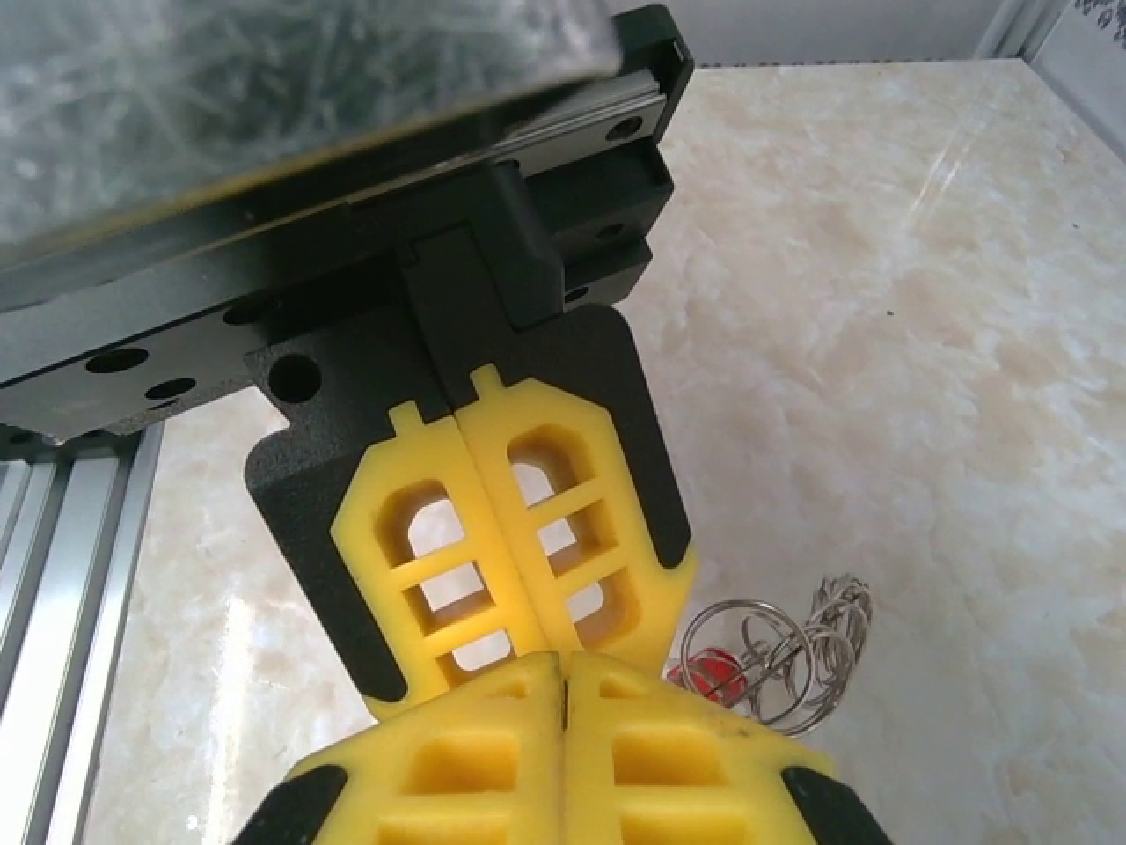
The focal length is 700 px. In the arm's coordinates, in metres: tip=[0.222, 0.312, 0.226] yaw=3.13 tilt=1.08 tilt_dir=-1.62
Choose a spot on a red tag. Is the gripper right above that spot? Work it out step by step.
Red tag: at (713, 678)
Where the gripper would land: below the picture
Error right in the picture ≈ 0.079 m
Error up in the picture ≈ 0.066 m
Picture right, in the arm's axes = (cos(yaw), sin(yaw)) = (cos(3.13), sin(3.13)) = (-1.000, 0.012)
Picture up, in the arm's axes = (-sin(yaw), cos(yaw)) = (-0.012, -1.000)
Move = error right × picture right + error up × picture up = 0.079 × (-1.000, 0.012) + 0.066 × (-0.012, -1.000) = (-0.080, -0.065) m
New position = tip + move = (0.222, 0.312) + (-0.080, -0.065) = (0.142, 0.247) m
Length of the move = √((-0.080)² + (-0.065)²) = 0.103 m
Lined up (within 0.02 m)? 0.103 ≥ 0.02, so no
